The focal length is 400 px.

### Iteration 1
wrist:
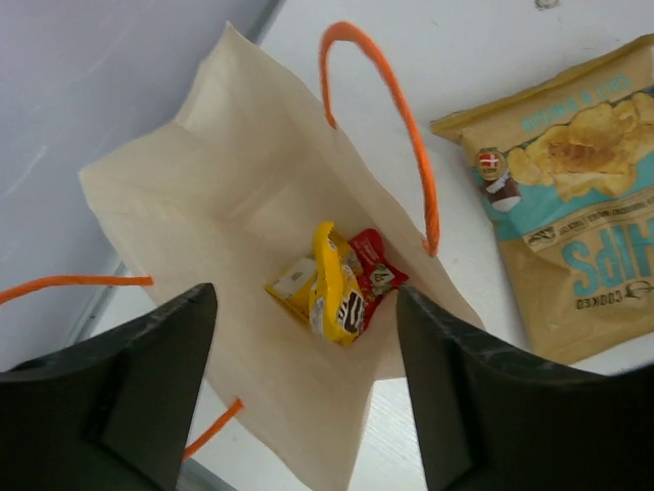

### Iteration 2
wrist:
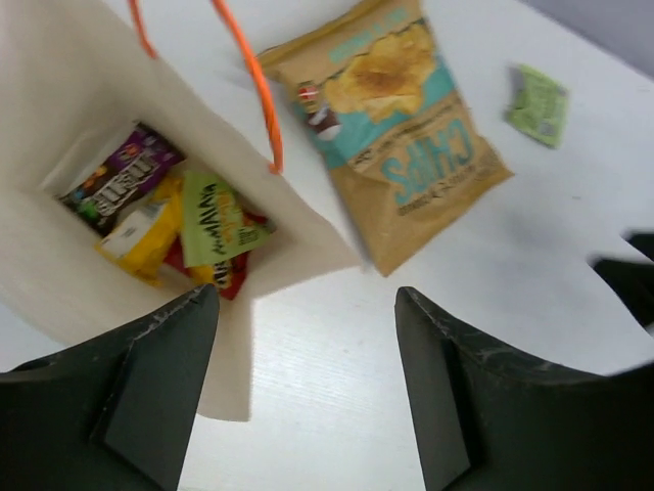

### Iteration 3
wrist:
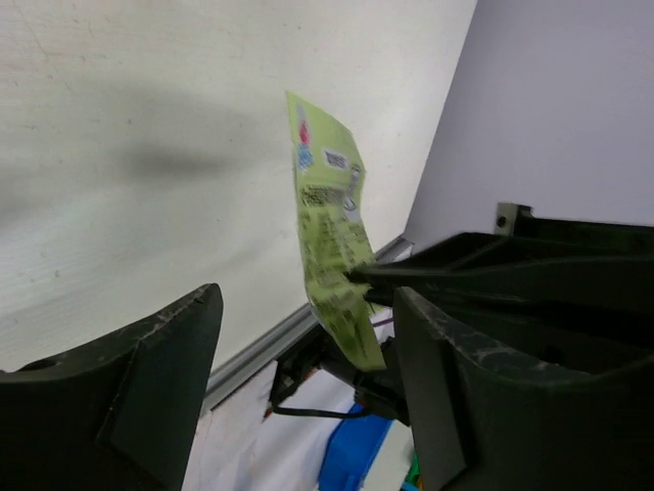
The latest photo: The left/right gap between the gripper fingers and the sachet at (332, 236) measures 0.010m to the right.

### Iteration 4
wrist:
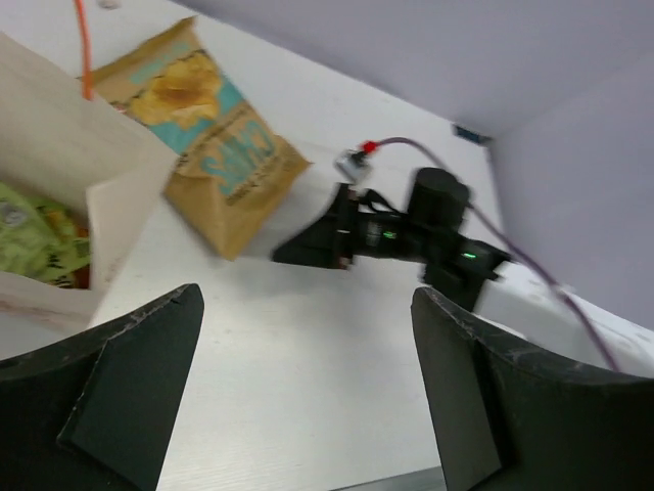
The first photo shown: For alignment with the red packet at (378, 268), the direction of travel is right.

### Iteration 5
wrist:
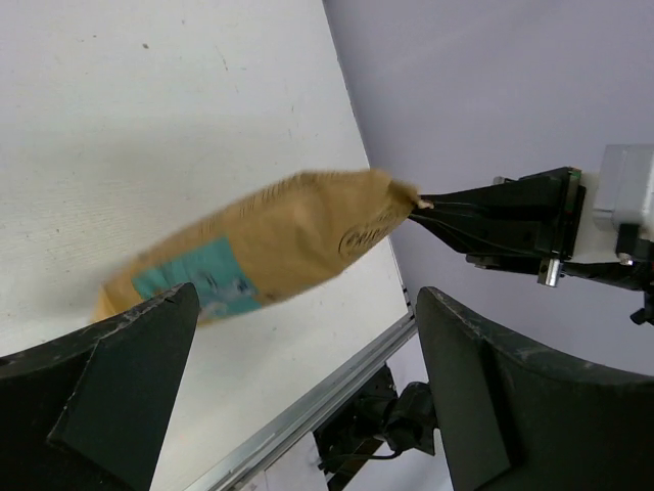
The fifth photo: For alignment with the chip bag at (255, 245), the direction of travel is left.
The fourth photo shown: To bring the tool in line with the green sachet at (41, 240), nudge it left.
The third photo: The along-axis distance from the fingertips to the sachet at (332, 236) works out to 0.022m.
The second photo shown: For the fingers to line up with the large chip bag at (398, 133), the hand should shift 0.086m to the right.
